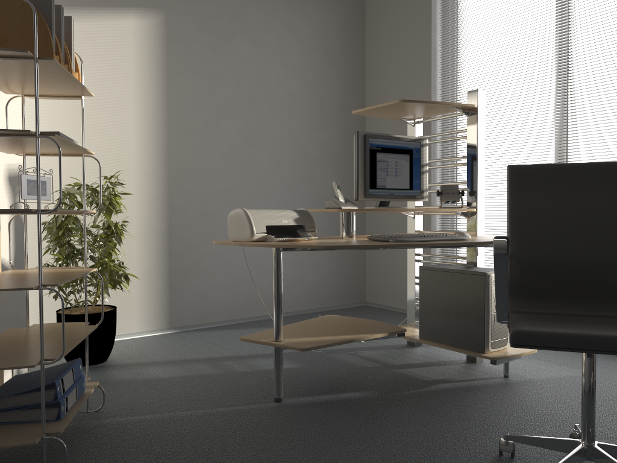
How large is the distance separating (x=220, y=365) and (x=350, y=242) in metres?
1.20

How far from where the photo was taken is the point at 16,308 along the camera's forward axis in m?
2.52

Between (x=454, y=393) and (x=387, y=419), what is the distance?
1.59ft

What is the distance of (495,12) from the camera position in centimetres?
400

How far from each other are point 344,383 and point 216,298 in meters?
1.71

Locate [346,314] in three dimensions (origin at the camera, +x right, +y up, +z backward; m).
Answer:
(0.32, -0.71, -4.60)

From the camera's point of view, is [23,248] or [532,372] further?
[532,372]

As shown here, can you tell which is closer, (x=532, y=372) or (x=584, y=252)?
(x=584, y=252)

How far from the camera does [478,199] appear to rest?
3.05 metres

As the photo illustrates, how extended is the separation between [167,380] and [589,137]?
10.0 feet

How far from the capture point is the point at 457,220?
4301mm

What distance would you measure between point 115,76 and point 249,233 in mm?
1915

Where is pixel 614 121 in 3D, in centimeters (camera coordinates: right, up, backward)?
(190, 68, -332)

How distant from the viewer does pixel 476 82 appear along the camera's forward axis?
13.5ft

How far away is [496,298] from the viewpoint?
169 centimetres

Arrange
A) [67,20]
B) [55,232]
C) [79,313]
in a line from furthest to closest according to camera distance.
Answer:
[79,313]
[55,232]
[67,20]

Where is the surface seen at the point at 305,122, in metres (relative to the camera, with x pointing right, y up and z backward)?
(-0.02, 0.95, -4.63)

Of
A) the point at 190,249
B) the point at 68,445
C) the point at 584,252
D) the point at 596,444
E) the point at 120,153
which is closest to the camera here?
the point at 596,444

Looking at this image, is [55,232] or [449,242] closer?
[449,242]

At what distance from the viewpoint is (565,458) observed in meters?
1.65

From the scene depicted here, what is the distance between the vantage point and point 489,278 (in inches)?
108

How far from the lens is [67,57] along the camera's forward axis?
2.11m

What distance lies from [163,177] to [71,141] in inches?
76.8
